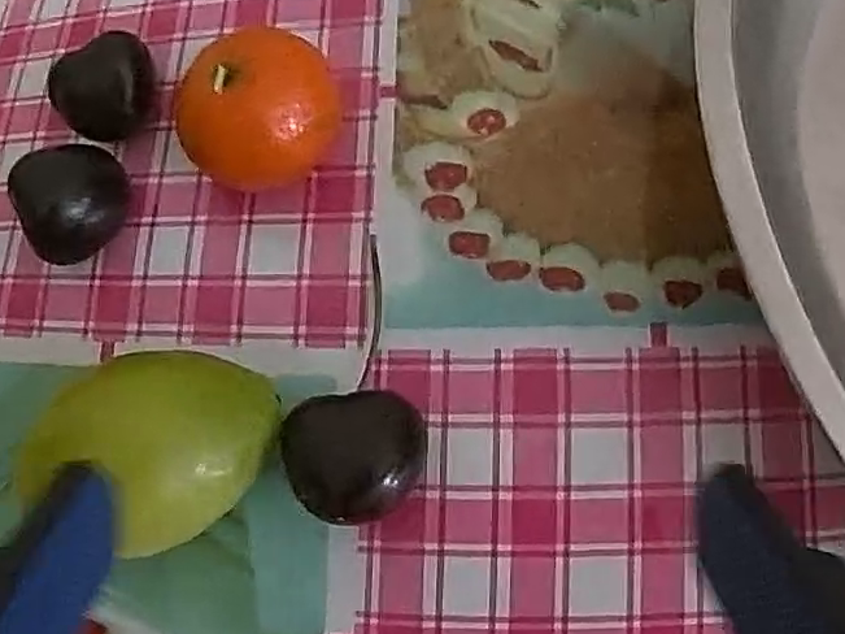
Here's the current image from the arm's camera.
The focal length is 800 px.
Prompt: In the image, to move the orange at pixel 255,109 to the round green fruit at pixel 175,426, is the direction down or up?
Response: Down

Prompt: left or right: which way should the orange at pixel 255,109 move to be centred horizontally in the shot?
Response: Right

Prompt: Estimate the width of the orange at pixel 255,109: is it below 0.059 meters? Write 1 for yes and 0 for no.
Response: 1

